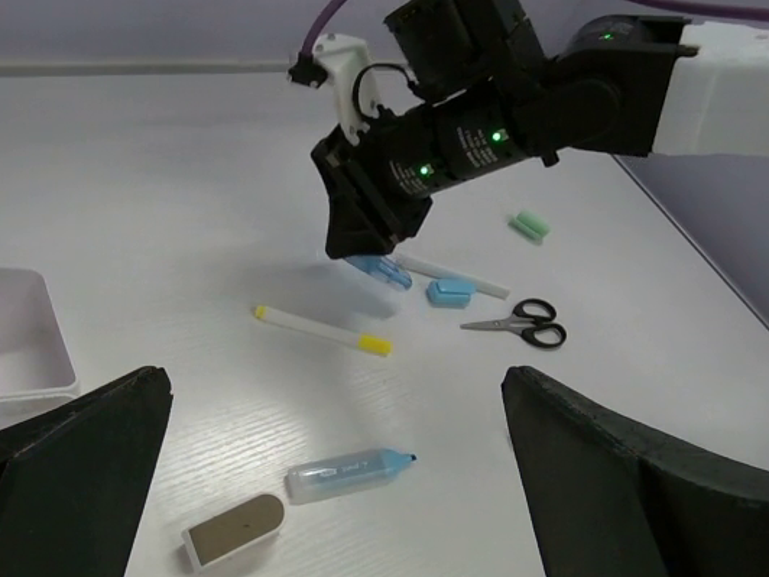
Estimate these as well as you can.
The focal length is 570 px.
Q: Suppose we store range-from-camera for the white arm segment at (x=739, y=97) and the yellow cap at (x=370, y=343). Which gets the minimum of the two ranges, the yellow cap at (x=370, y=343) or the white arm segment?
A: the white arm segment
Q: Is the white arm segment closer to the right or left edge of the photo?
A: right
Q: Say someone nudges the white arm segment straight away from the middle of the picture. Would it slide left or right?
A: right
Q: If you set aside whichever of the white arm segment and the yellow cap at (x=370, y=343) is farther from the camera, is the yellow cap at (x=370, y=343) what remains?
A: no
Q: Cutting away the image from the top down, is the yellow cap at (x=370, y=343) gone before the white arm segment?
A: no
